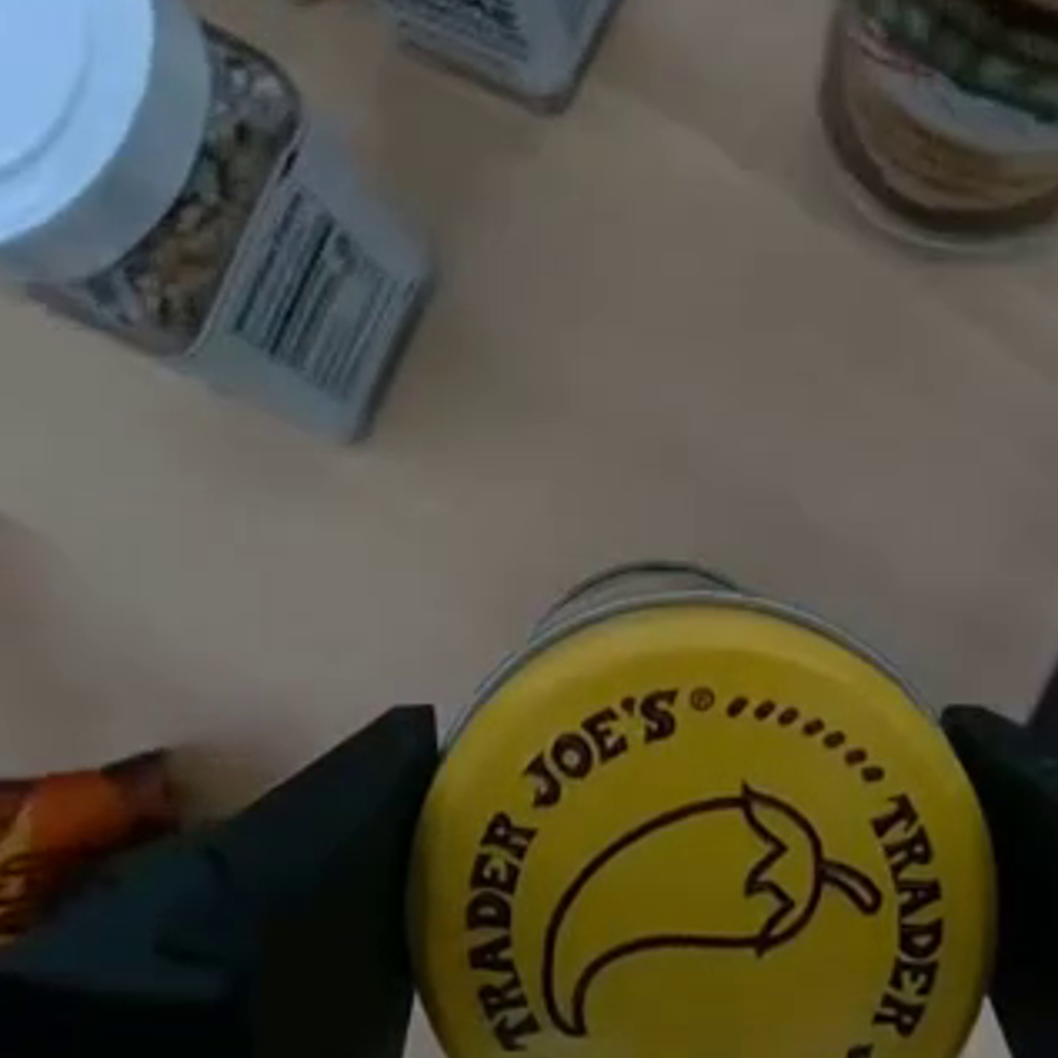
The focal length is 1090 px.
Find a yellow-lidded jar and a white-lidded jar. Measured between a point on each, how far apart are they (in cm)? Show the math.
Yellow-lidded jar: pixel (702, 876), depth: about 8.1 cm
White-lidded jar: pixel (35, 128), depth: about 11.4 cm
Gap in the image plane: about 9.7 cm
Depth gap = 11.4 - 8.1 = 3.3 cm
Total distance = sqrt(gap in the image plane^2 + depth gap^2) = sqrt(9.7^2 + 3.3^2) = 10.2 cm
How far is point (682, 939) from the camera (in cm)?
8.2
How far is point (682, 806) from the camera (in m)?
0.081
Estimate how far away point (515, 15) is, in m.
0.180
